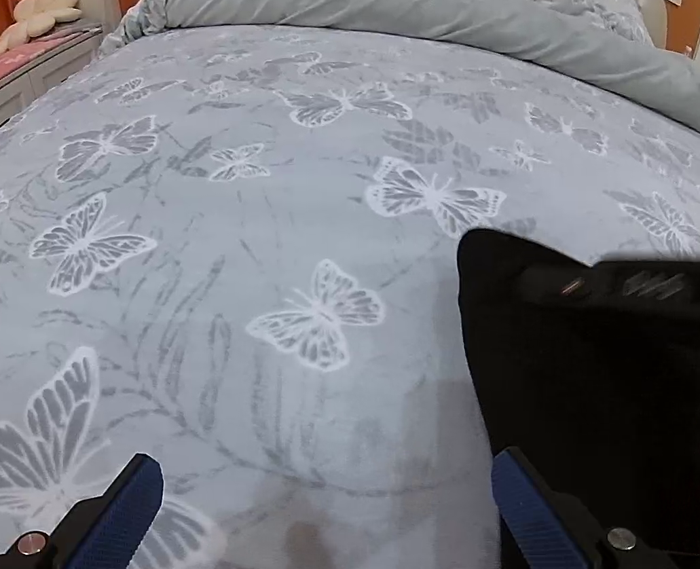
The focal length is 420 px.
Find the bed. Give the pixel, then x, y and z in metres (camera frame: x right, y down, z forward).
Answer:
(258,197), at (-0.069, -0.068, 0.313)

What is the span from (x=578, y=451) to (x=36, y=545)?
20.9 centimetres

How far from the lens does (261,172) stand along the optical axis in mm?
339

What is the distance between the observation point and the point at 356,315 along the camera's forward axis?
236mm

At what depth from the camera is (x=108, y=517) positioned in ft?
0.232

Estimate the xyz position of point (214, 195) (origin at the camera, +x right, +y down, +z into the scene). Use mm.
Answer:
(-105, -72, 314)

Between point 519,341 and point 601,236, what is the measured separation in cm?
18.2

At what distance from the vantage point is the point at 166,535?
14.2 centimetres

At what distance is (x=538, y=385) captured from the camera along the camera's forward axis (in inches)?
7.48

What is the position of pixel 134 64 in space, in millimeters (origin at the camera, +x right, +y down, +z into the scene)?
(-393, -431, 634)

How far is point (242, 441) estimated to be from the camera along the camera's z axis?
17.9cm

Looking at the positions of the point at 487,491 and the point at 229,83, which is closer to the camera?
the point at 487,491

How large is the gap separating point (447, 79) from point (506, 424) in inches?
21.29

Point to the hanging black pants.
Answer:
[563,381]

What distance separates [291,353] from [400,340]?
0.059m

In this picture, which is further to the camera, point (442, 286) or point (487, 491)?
point (442, 286)

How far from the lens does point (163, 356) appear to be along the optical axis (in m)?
0.208

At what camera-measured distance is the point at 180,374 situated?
0.201m

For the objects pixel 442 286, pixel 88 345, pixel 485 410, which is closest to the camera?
pixel 485 410
